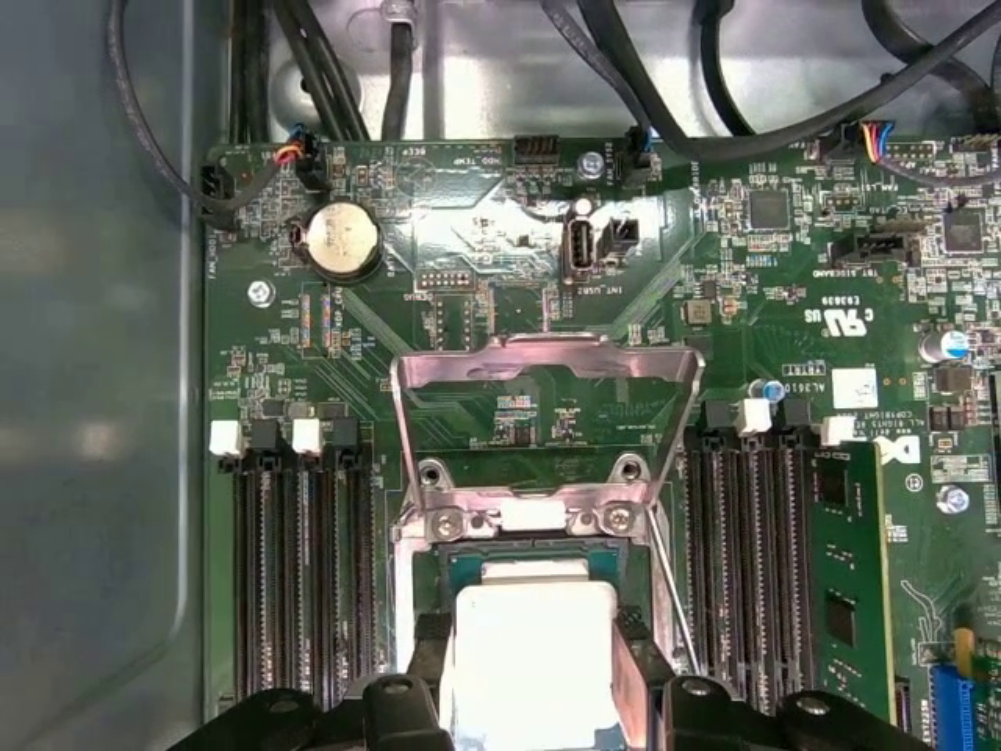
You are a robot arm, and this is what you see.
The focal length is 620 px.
the pale square chip span across: 1.3 cm
est. distance the green board at pixel (735, 238) to the pale square chip at pixel (853, 384): 5.4 cm
